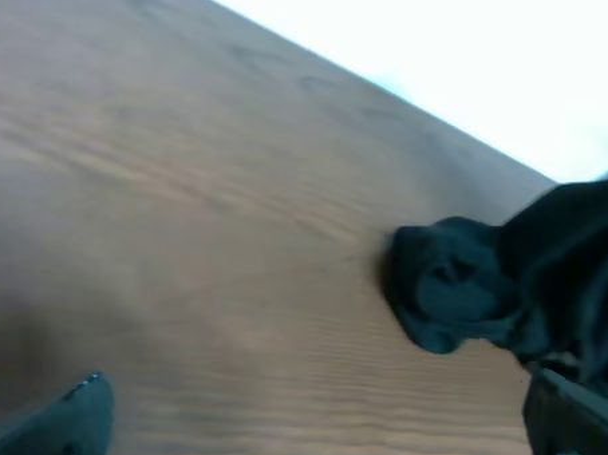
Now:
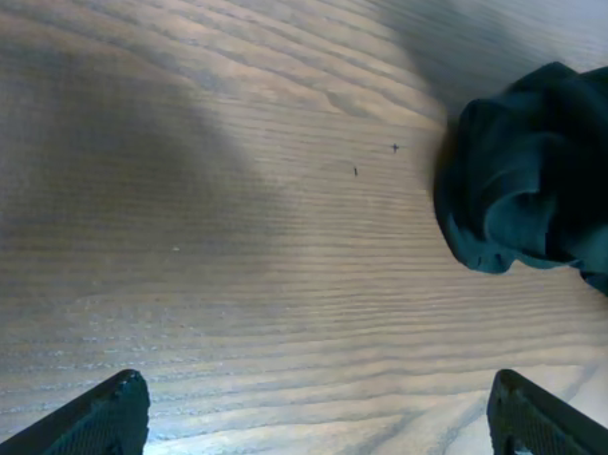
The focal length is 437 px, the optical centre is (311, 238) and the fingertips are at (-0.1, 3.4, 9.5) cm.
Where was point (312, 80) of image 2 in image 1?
[283, 211]
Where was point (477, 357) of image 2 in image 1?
[445, 424]
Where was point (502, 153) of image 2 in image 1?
[422, 247]
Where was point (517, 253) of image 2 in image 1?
[459, 327]
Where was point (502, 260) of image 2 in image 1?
[450, 339]
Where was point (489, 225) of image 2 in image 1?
[422, 297]
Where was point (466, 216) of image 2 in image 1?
[408, 299]
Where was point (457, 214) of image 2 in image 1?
[404, 303]
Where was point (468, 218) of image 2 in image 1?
[409, 301]
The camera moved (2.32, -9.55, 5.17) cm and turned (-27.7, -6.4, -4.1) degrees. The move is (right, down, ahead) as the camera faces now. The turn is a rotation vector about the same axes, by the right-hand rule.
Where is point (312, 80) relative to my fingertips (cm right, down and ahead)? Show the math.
In image 1: (283, 211)
Lens distortion: small
Without the rotation = (283, 211) rotated by (27.7, 6.4, 4.1) degrees = (343, -27)
Disparity in y = -27 - 80 = -107 px
Pixels from centre = -27 - 238 = -265 px
Depth = (focal length * move down - pixels from centre * move ahead) / disparity = (437 * (-9.55) - (-265) * 5.17) / (-107) = (-4173.35 - (-1370.05)) / (-107) = -2803.3 / (-107) = 26.2 cm
Right of the camera = (x - centre x) * depth / focal length = (312 - 311) * 26.2 / 437 = 0.1 cm
Down from the camera = (y - centre y) * depth / focal length = (80 - 238) * 26.2 / 437 = -9.5 cm
Offset = (right, down, depth) - fingertips = (0.1, -9.5, 26.2) - (-0.1, 3.4, 9.5) = (0.2, -12.9, 16.7) cm
Is that point where the fingertips would close? no
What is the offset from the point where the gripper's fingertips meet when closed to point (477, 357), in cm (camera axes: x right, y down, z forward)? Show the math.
In image 1: (445, 424)
Lens distortion: small
Without the rotation = (445, 424) rotated by (27.7, 6.4, 4.1) degrees = (482, 215)
Disparity in y = 215 - 357 = -142 px
Pixels from centre = 215 - 238 = -23 px
Depth = (focal length * move down - pixels from centre * move ahead) / disparity = (437 * (-9.55) - (-23) * 5.17) / (-142) = (-4173.35 - (-118.91)) / (-142) = -4054.44 / (-142) = 28.6 cm
Right of the camera = (x - centre x) * depth / focal length = (477 - 311) * 28.6 / 437 = 10.9 cm
Down from the camera = (y - centre y) * depth / focal length = (357 - 238) * 28.6 / 437 = 7.8 cm
Offset = (right, down, depth) - fingertips = (10.9, 7.8, 28.6) - (-0.1, 3.4, 9.5) = (11.0, 4.4, 19.1) cm
Is that point where the fingertips would close? no
